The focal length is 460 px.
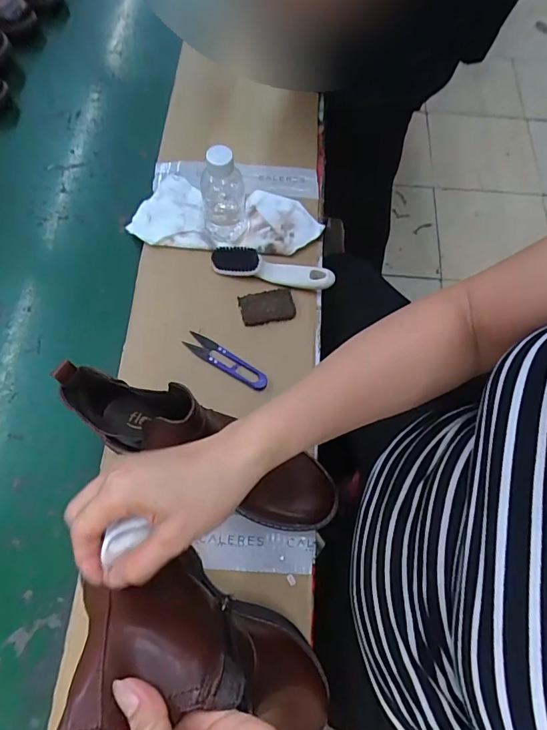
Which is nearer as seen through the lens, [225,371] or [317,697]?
[317,697]

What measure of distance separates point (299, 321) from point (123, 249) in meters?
0.284

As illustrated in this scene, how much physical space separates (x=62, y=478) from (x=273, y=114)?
675mm

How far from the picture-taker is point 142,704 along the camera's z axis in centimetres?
23.9

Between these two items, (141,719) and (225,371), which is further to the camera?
(225,371)

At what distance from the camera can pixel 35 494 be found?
536 millimetres

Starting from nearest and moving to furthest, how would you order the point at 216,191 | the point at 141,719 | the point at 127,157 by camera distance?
the point at 141,719 → the point at 216,191 → the point at 127,157

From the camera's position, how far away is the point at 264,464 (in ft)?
0.962

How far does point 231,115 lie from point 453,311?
681 millimetres

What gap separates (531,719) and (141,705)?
0.612ft

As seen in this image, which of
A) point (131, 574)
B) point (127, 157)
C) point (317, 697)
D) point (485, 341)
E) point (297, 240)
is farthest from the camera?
point (127, 157)

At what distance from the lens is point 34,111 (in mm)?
794

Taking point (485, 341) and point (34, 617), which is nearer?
point (485, 341)

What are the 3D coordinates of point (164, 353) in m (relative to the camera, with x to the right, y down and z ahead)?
(-0.138, -0.014, 0.580)

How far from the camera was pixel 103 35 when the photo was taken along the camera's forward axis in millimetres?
933

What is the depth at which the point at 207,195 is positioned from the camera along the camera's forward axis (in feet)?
1.875

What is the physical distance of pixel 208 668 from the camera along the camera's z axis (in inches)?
10.62

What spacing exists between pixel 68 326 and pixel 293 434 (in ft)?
1.492

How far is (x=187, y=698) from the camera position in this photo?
0.254 m

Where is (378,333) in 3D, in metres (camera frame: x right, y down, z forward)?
(0.080, -0.024, 0.351)

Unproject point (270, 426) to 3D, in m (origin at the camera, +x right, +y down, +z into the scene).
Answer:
(-0.002, 0.040, 0.296)

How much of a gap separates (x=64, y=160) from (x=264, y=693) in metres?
0.775

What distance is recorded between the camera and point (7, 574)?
0.512 meters
